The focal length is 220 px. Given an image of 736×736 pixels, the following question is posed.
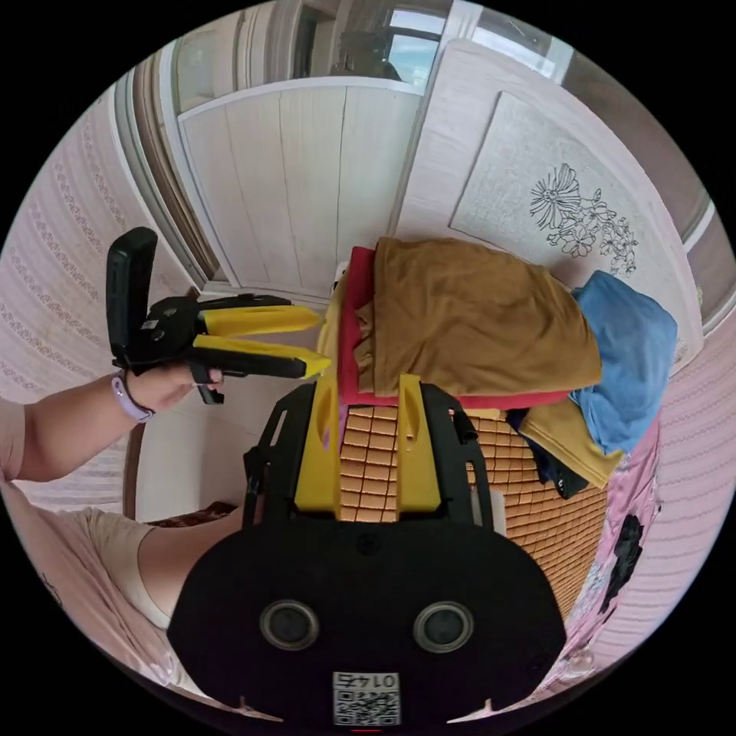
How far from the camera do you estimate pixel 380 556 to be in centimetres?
4.2

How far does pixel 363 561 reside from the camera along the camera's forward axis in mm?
40

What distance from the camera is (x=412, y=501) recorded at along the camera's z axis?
0.194 ft

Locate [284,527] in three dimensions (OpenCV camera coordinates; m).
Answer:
(-0.022, 0.040, 0.047)

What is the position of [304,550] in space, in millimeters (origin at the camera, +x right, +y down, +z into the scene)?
(-16, 44, 42)

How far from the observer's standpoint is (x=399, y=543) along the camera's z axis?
1.73 inches

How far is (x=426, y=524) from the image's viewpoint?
0.157ft

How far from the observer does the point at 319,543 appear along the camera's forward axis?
0.144 ft

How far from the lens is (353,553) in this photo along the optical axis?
4.2 centimetres

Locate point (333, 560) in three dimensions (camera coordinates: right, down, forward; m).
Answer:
(-0.008, 0.045, 0.040)

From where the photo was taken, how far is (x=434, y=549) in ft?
0.138

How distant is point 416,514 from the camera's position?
5.8 centimetres
